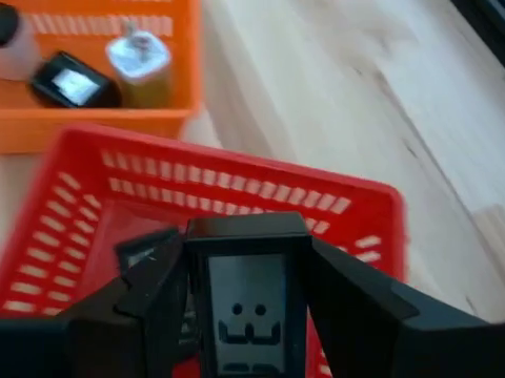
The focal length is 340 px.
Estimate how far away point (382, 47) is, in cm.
25.2
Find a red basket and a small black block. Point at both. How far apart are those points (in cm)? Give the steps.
Red basket: at (193, 200), depth ~ 18.2 cm
Small black block: at (246, 289), depth ~ 9.5 cm
Gap in the image plane ~ 3.0 cm
Depth gap = 18.2 - 9.5 = 8.7 cm
Straight-line distance = sqrt(gap in the image plane**2 + depth gap**2) = sqrt(3.0**2 + 8.7**2) = 9.2 cm
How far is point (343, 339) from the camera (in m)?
0.076
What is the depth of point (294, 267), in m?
0.093
